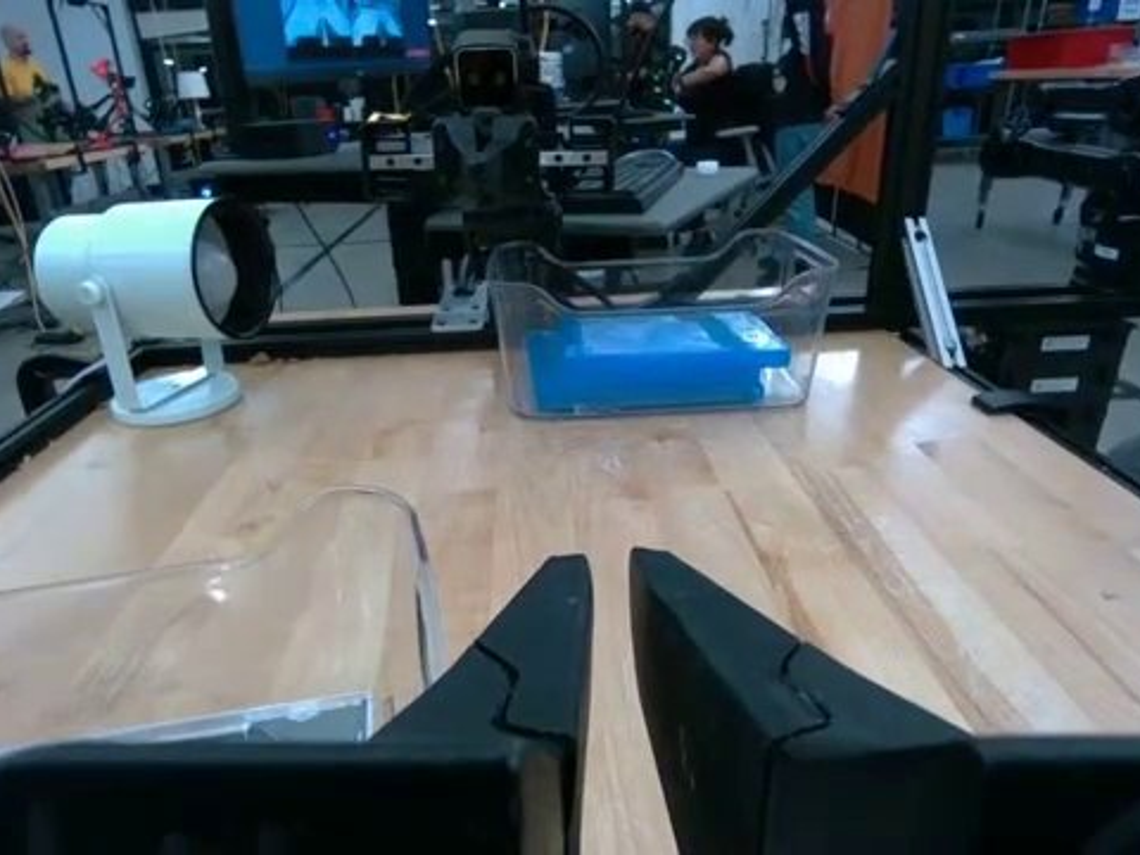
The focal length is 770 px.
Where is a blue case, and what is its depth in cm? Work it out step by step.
Pixel: (644, 359)
Edges: (531, 366), (790, 357)
Span in pixels = sqrt((790 - 531)**2 + (366 - 357)**2) = 259 px
True span ~ 20.1 cm
Depth = focal length * true span / span in pixels = 770 * 20.1 / 259 = 59.8 cm
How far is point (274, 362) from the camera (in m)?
0.777
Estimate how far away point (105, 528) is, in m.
0.484
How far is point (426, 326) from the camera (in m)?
0.809
